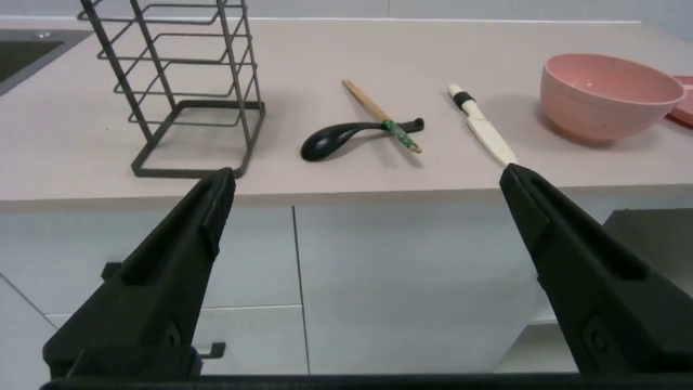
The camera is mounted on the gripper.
From the lens, the tabletop at 65,141 is about 42.1cm away.
The camera is separated from the surface at 605,104 by 38.1cm.
In camera coordinates, the surface at 412,20 has a depth of 82.7cm.
The surface at 603,335 appears at a camera distance of 7.8cm.
